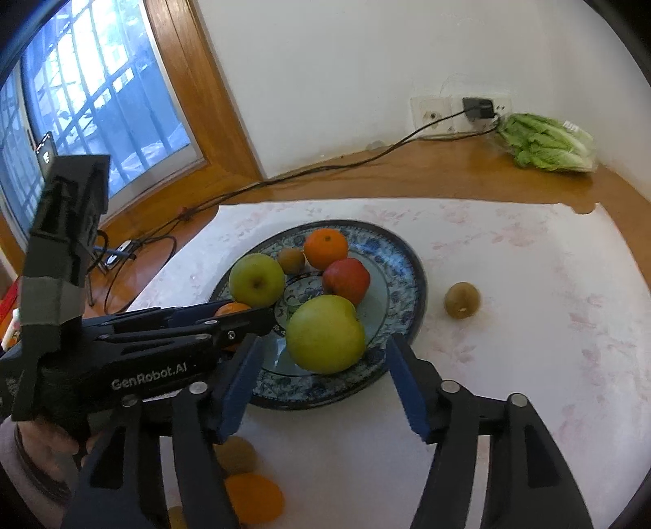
[request] What's the camera's distance to the green apple at x=326, y=334? A rough figure will do.
[reply] About 122 millimeters.
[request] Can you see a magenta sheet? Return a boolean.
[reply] False
[request] Camera-wise, pixel x=484, y=250 or pixel x=344, y=411, which is closer?
[reply] Pixel x=344, y=411.
